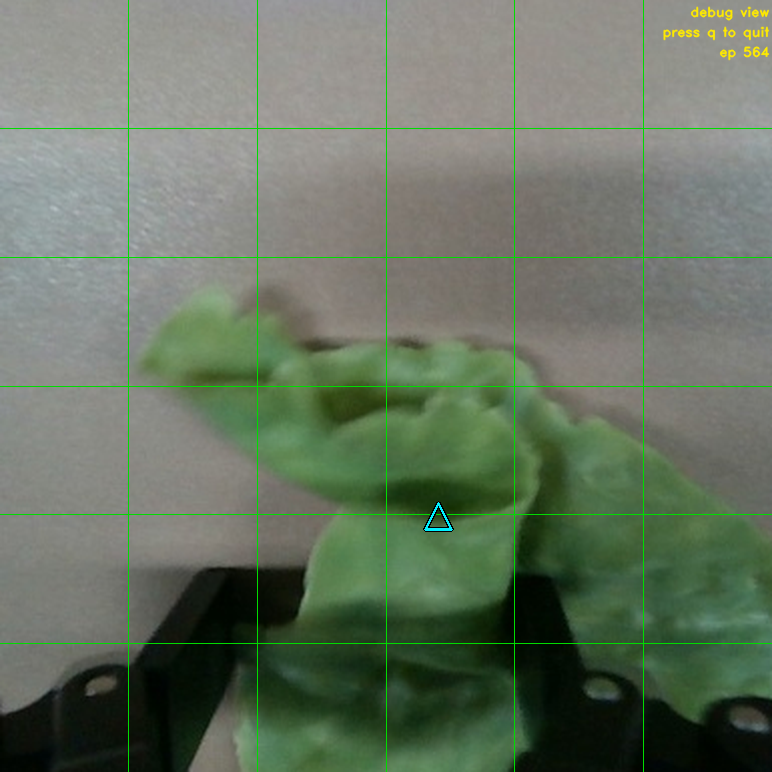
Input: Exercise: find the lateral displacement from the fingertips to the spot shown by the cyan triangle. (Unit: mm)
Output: 13 right
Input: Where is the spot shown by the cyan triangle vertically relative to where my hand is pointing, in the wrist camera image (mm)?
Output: 35 up
